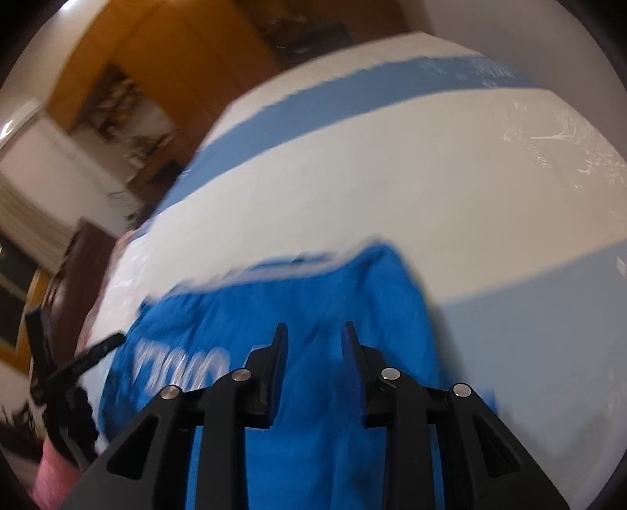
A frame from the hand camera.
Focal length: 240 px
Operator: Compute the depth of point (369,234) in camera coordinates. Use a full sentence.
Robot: Judging by eye, point (369,234) is 23.3 cm from the camera.
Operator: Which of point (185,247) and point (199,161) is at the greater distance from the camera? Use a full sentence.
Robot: Of point (185,247) and point (199,161), the one farther from the camera is point (199,161).
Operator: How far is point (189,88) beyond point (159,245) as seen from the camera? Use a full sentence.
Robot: The difference in camera distance, point (189,88) minus point (159,245), is 92.4 cm.
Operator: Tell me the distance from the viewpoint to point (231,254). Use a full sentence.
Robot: Point (231,254) has a depth from the camera of 32.3 cm.
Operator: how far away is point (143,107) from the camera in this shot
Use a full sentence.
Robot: Point (143,107) is at a depth of 175.1 cm.
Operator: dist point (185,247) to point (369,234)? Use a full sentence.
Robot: The 3D distance between point (185,247) and point (369,234) comes to 34.3 cm.
